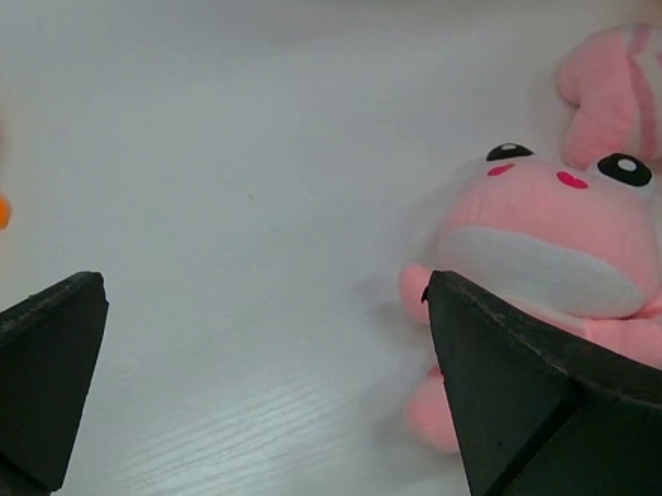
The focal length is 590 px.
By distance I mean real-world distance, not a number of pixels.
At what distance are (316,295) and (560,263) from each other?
0.490ft

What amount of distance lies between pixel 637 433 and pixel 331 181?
0.36 m

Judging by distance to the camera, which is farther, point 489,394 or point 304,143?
point 304,143

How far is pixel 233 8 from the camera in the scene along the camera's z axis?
475 millimetres

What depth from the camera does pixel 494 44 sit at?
1.477ft

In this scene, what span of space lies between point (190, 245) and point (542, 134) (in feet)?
0.84

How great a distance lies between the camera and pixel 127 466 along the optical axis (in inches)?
13.67

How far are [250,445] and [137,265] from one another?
0.14m

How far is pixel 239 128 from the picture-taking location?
1.416 ft

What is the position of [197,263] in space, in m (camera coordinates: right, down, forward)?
(-0.090, 0.011, 0.393)

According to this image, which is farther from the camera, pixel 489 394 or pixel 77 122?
pixel 77 122

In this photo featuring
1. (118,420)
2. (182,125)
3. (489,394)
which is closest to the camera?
(489,394)

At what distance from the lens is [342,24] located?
1.521ft

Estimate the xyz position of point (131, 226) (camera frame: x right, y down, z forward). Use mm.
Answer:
(-141, -15, 405)

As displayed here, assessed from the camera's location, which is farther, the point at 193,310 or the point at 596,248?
the point at 193,310

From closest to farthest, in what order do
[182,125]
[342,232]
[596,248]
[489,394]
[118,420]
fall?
[489,394]
[596,248]
[118,420]
[342,232]
[182,125]

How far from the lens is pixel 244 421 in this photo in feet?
1.17

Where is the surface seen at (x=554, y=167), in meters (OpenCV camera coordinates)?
(0.120, -0.044, 0.324)

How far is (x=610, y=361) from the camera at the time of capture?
9.0 cm

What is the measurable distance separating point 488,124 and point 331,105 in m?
0.11

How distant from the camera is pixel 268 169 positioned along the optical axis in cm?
41.8

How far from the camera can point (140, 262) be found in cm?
39.5

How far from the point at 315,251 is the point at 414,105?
0.441 feet
